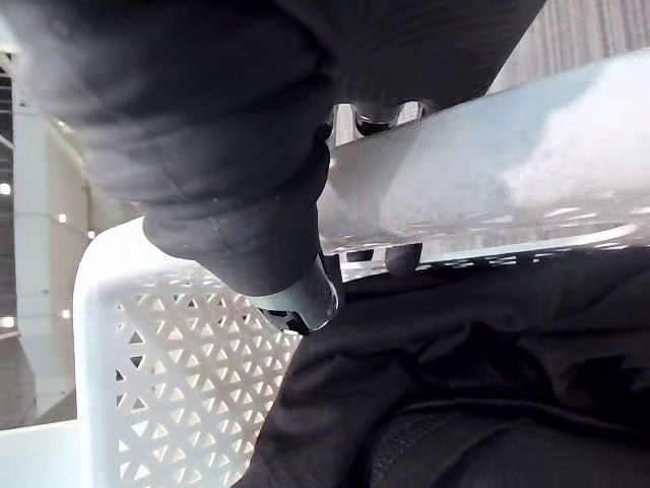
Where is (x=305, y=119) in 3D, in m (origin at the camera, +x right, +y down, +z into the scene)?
(-0.002, -0.025, 0.058)

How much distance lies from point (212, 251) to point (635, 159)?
0.093 meters

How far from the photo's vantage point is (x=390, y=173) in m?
0.088

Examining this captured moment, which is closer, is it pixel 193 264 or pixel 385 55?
pixel 385 55

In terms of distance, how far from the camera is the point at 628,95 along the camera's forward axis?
59mm

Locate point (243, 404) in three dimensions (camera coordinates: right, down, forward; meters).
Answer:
(-0.050, 0.100, 0.206)

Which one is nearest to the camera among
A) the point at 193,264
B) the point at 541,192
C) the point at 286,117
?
the point at 286,117

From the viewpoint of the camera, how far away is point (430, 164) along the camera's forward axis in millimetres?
84

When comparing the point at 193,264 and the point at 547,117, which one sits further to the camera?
the point at 193,264

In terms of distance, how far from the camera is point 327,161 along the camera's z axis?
0.242 ft

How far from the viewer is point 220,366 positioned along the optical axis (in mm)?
195

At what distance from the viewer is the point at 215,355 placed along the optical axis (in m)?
0.193

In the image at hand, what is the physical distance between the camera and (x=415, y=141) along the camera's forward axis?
3.32 inches

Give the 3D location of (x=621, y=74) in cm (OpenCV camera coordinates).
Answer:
(5.9, -3.5, 5.9)

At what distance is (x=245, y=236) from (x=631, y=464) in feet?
0.526

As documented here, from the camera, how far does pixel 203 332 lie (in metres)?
0.186

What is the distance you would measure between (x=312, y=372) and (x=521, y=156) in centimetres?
12.9

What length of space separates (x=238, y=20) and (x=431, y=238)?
0.277 feet

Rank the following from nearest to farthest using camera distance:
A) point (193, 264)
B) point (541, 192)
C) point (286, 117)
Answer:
point (286, 117) < point (541, 192) < point (193, 264)

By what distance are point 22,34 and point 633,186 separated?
0.370 ft

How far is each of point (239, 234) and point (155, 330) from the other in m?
0.130

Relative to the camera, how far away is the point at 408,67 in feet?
0.234

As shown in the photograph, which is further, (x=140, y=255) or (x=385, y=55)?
(x=140, y=255)
